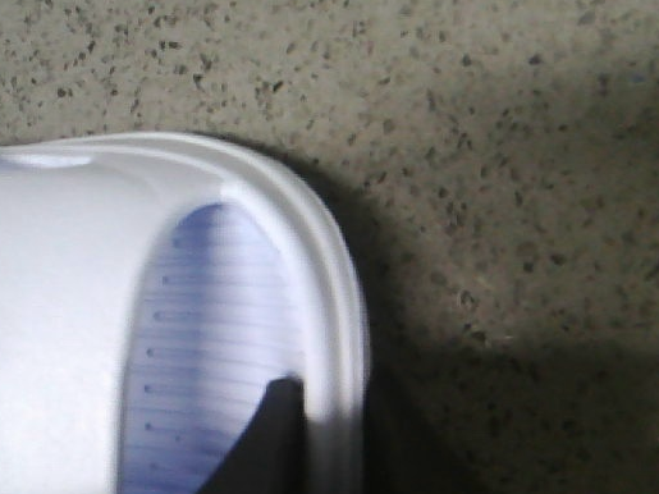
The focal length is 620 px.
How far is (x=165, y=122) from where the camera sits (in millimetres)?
163

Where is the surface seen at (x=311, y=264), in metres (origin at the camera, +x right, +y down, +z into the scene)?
(-0.003, 0.003, 0.112)

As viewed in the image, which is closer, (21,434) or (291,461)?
(291,461)

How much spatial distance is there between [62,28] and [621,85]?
147 mm

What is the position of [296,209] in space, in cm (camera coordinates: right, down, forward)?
(-0.6, -0.7, 12.1)

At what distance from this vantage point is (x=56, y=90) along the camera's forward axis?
178mm

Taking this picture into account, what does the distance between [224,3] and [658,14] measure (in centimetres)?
9.9

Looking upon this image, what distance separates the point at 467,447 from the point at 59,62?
0.148m

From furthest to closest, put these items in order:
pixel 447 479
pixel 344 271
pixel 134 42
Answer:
1. pixel 134 42
2. pixel 344 271
3. pixel 447 479

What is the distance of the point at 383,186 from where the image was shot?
0.138 meters

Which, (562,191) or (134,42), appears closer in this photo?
(562,191)

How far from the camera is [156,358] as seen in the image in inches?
5.19

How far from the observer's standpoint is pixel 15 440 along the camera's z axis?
12.9 cm

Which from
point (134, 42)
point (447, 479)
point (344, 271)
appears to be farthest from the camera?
point (134, 42)

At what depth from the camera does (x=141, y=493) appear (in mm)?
129

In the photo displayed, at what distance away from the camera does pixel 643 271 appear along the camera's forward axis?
11.7 cm

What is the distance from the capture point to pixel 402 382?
13.2cm

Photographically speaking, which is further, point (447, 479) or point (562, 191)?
point (562, 191)

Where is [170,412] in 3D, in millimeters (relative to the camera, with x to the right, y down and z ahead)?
(-33, 34, 129)

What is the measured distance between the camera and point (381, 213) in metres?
0.138

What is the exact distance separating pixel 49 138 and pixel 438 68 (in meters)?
0.110

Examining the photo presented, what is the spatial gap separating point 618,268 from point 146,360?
0.316ft
